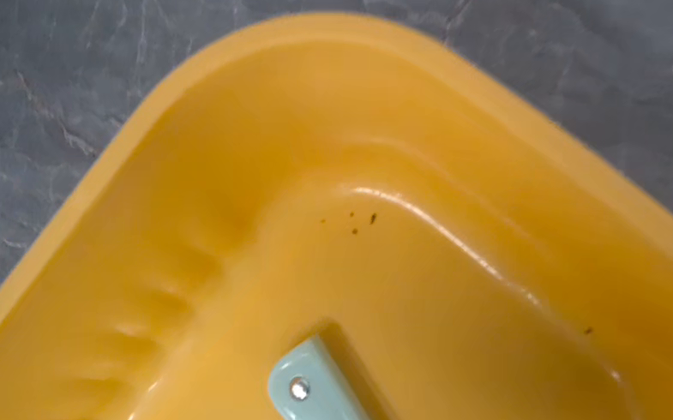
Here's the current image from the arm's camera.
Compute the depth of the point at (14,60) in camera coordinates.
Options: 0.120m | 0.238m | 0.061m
0.238m
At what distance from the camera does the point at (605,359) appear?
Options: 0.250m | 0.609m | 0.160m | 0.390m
0.160m
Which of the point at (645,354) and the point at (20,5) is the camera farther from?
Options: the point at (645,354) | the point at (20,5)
the point at (20,5)
